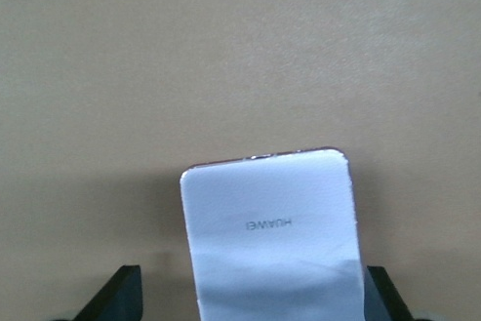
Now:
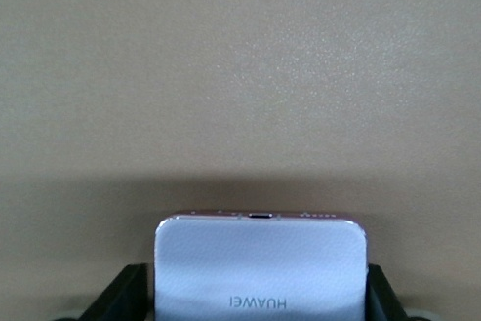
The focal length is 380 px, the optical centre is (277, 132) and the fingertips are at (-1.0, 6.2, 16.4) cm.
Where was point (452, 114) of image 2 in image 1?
[430, 69]
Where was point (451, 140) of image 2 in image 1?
[430, 90]
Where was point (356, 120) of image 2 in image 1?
[349, 77]
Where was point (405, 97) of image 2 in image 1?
[390, 56]
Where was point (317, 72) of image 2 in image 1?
[316, 39]
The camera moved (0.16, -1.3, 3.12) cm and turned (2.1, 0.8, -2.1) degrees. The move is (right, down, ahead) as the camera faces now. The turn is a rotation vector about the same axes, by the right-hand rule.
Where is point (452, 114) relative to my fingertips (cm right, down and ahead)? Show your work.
Match in image 1: (430, 69)
Lens distortion: small
Corrected for the turn = (430, 69) rotated by (-2.1, -0.8, 2.1) degrees = (425, 89)
Disparity in x = 425 − 452 = -27 px
Pixels from centre = 425 − 277 = 148 px
Depth = (focal length × move right − pixels from centre × move ahead) / disparity = (380 × 0.16 − 148 × 3.12) / (-27) = (60.8 − 461.76) / (-27) = -400.96 / (-27) = 14.9 cm
Right of the camera = (x − centre x) × depth / focal length = (452 − 277) × 14.9 / 380 = 6.9 cm
Down from the camera = (y − centre y) × depth / focal length = (114 − 132) × 14.9 / 380 = -0.7 cm
From the fingertips = (right, down, depth) − fingertips = (6.9, -0.7, 14.9) − (-1.0, 6.2, 16.4) = (7.9, -6.9, -1.5) cm
Between the fingers? no
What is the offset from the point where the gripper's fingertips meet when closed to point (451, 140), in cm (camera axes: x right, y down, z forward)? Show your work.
Match in image 1: (430, 90)
Lens distortion: small
Corrected for the turn = (430, 90) rotated by (-2.1, -0.8, 2.1) degrees = (425, 110)
Disparity in y = 110 − 140 = -30 px
Pixels from centre = 110 − 132 = -22 px
Depth = (focal length × move down − pixels from centre × move ahead) / disparity = (380 × (-1.3) − (-22) × 3.12) / (-30) = (-494 − (-68.64)) / (-30) = -425.36 / (-30) = 14.2 cm
Right of the camera = (x − centre x) × depth / focal length = (451 − 277) × 14.2 / 380 = 6.5 cm
Down from the camera = (y − centre y) × depth / focal length = (140 − 132) × 14.2 / 380 = 0.3 cm
From the fingertips = (right, down, depth) − fingertips = (6.5, 0.3, 14.2) − (-1.0, 6.2, 16.4) = (7.5, -5.9, -2.2) cm
Between the fingers? no
